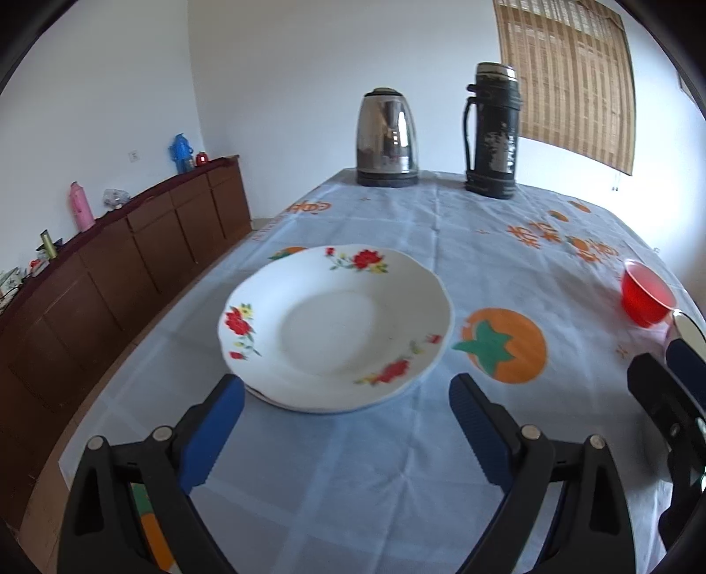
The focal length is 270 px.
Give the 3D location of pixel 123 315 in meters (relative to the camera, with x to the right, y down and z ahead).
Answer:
(-1.458, 0.087, 1.331)

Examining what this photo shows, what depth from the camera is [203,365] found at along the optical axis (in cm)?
21.6

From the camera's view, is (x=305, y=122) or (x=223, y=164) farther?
(x=223, y=164)

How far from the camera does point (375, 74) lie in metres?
1.338

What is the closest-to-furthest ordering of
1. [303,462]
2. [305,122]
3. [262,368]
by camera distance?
[303,462]
[262,368]
[305,122]

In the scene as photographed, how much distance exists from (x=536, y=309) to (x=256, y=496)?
0.303 metres

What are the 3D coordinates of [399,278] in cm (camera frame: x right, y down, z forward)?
(4.9, -2.1, 23.7)

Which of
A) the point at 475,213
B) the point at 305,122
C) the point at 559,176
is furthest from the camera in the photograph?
the point at 305,122

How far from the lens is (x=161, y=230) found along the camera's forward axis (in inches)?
59.90

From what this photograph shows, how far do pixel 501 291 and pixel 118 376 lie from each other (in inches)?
16.88

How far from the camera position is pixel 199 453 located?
0.066 m

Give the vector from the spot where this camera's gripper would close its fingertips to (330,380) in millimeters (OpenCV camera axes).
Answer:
(-10, 19, 50)

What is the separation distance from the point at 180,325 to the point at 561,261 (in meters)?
0.517

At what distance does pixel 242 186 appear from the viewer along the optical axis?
223.0 centimetres

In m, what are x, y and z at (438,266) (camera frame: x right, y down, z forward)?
(0.114, -0.044, 0.312)

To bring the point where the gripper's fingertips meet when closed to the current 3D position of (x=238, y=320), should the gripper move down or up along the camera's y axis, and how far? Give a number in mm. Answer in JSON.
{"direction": "up", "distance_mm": 20}

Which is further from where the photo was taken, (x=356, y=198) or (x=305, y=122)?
(x=305, y=122)

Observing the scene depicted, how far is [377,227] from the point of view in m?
0.408

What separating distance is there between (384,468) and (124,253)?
187.0 cm

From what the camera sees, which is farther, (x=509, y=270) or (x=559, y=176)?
(x=559, y=176)

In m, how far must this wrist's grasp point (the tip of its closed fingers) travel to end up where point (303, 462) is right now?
0.075

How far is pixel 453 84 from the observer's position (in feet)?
3.974

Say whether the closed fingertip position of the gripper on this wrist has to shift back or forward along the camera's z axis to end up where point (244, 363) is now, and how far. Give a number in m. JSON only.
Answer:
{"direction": "forward", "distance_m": 0.036}

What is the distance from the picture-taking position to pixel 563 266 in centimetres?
29.4

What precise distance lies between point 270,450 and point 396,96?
26.23 inches

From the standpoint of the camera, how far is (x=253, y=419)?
17.5cm

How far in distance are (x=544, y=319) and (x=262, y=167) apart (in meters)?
2.402
